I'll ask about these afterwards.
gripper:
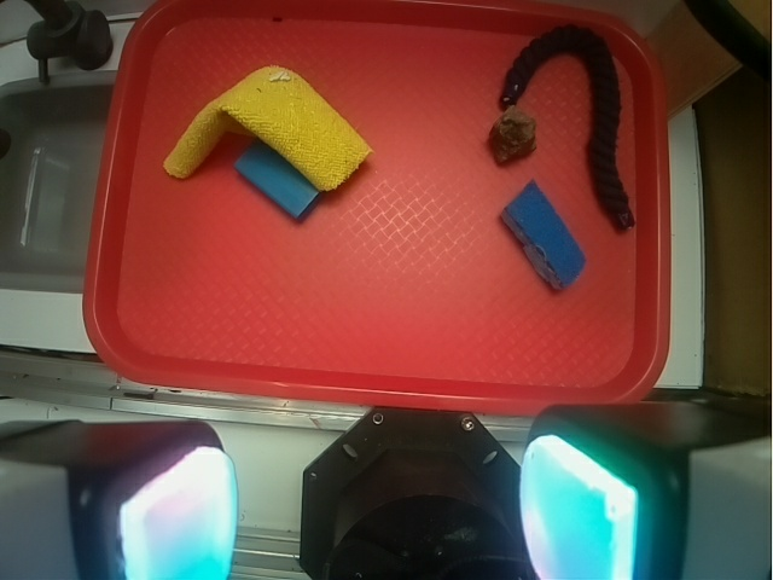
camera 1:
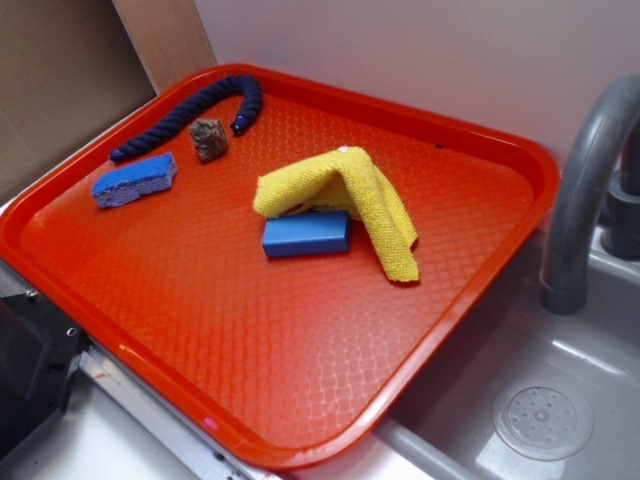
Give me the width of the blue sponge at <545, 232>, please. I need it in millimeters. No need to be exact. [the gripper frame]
About 32 mm across.
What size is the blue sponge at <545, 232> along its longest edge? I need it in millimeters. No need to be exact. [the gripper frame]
I'd put the blue sponge at <545, 232> at 70 mm.
